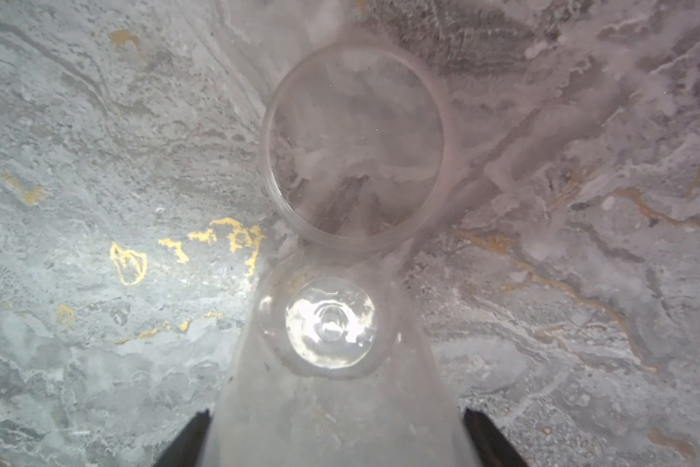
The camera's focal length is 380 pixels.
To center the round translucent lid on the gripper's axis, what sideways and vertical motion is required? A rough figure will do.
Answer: 1 centimeter right and 5 centimeters up
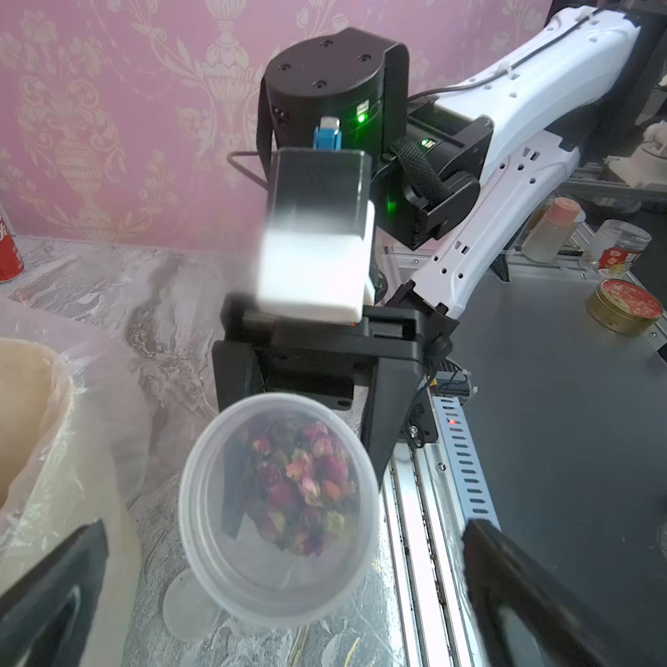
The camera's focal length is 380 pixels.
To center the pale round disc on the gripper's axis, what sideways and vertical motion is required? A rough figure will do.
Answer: 9 centimeters left and 30 centimeters down
